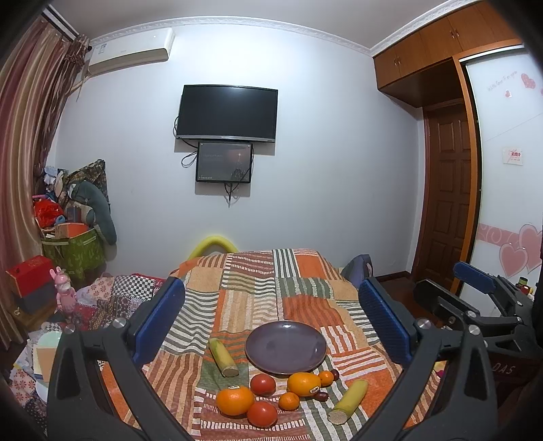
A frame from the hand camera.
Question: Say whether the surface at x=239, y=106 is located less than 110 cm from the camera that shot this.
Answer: No.

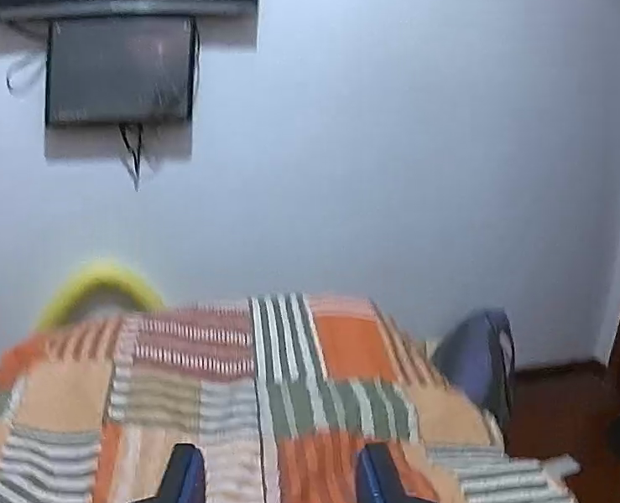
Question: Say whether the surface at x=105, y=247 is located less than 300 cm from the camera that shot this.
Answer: Yes.

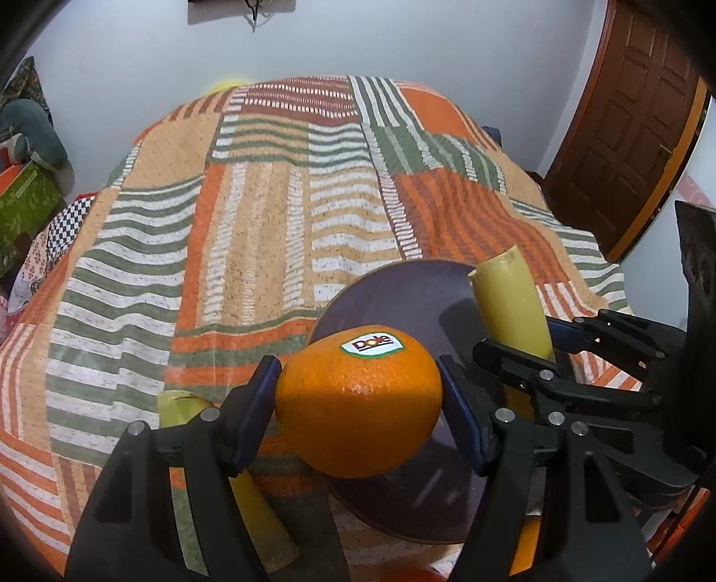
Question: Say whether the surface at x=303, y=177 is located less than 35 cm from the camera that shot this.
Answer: Yes.

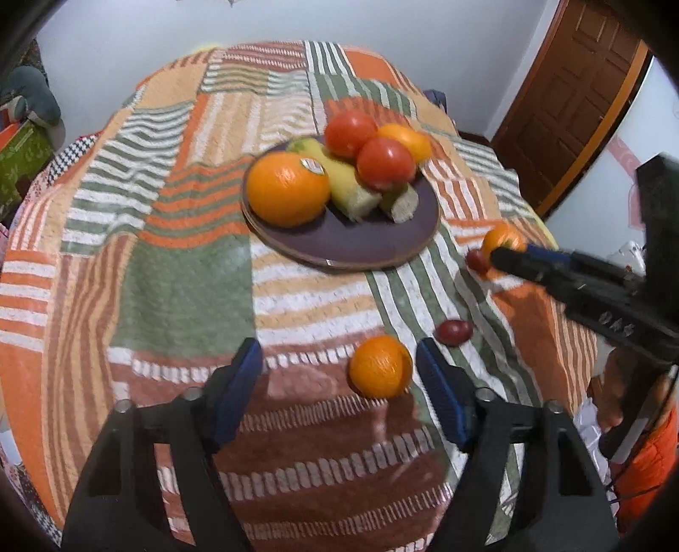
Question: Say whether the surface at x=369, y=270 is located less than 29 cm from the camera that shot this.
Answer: Yes.

